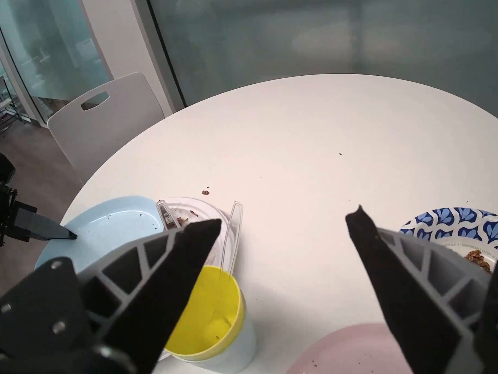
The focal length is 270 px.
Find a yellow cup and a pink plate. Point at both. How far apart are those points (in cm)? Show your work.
Yellow cup: pixel (205, 340), depth ≈ 22.8 cm
Pink plate: pixel (355, 368), depth ≈ 21.8 cm
Gap across the image ≈ 14.2 cm
Depth gap = 22.8 − 21.8 = 1.0 cm
Distance = √(gap across the image² + depth gap²) = √(14.2² + 1.0²) = 14.2 cm
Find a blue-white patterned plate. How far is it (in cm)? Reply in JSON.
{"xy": [460, 229], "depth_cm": 29.0}
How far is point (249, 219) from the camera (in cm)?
39.6
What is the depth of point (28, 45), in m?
2.16
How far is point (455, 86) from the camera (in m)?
0.76
